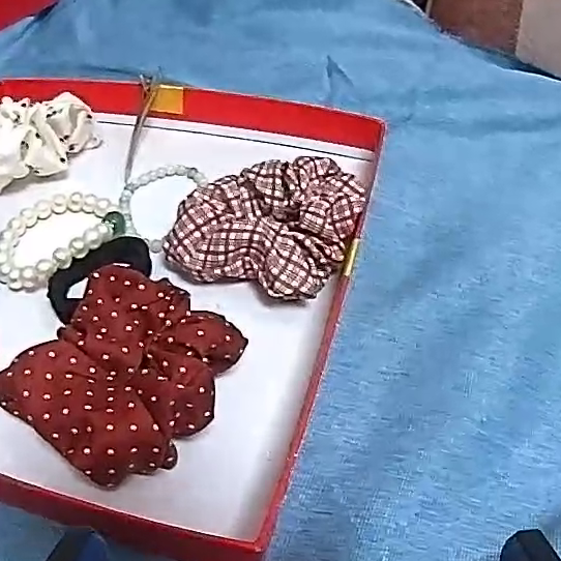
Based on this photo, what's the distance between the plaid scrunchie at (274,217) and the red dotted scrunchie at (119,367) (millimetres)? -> About 105 mm, straight-line.
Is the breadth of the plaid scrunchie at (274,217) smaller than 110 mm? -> yes
